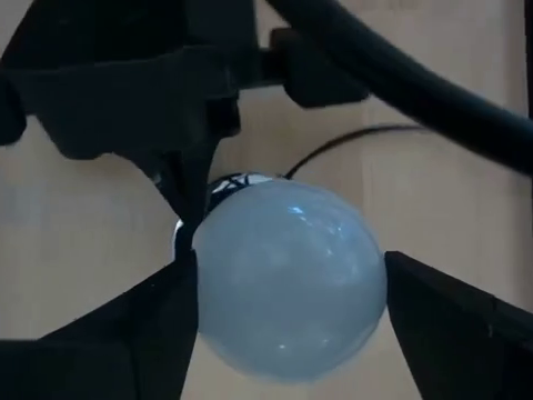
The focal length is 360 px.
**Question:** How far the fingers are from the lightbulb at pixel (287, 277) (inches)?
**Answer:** 0.5 in, roughly.

